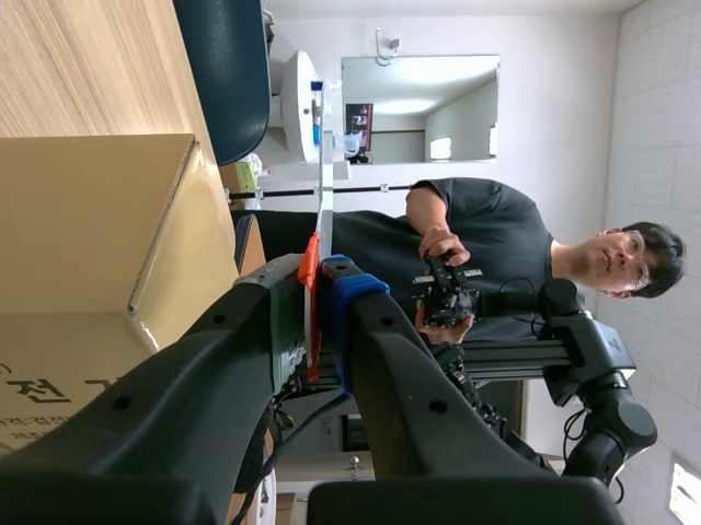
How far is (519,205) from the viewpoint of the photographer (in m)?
1.08

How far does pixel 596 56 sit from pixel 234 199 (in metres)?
2.07

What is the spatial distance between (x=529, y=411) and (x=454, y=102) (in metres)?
2.07

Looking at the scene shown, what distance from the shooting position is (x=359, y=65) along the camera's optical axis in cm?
234.4

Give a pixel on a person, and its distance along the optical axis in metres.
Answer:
(493, 245), 1.051 metres

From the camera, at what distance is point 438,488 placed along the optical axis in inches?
1.62

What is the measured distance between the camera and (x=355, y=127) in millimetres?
2536

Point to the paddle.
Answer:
(324, 164)

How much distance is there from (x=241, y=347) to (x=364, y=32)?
2.52 metres

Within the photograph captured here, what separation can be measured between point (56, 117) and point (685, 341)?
250.8 centimetres

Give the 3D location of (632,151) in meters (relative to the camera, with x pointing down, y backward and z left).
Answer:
(-0.574, -2.237, -1.454)

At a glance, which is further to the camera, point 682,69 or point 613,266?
point 682,69

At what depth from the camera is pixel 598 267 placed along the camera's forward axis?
3.406 ft

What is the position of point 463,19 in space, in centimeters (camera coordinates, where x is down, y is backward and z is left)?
(-128.6, -226.3, -56.8)

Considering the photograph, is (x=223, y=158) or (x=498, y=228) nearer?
(x=223, y=158)

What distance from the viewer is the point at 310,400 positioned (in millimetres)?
1003

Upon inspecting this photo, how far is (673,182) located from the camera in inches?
78.66

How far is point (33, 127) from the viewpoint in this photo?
224mm

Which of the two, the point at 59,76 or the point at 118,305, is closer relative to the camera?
the point at 118,305
